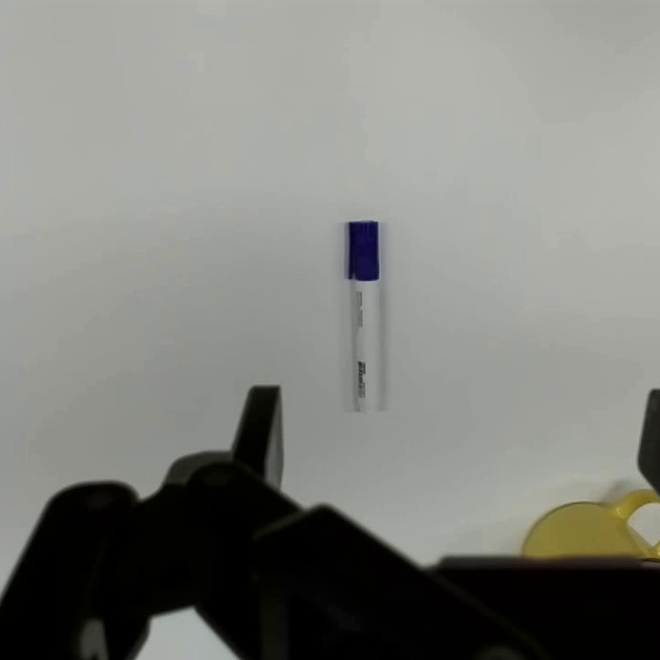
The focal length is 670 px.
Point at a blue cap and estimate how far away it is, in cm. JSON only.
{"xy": [362, 230], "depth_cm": 42.8}
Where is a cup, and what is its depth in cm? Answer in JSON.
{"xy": [582, 530], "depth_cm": 49.1}
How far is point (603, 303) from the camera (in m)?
0.472
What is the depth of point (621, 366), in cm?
48.7
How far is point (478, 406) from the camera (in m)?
0.481
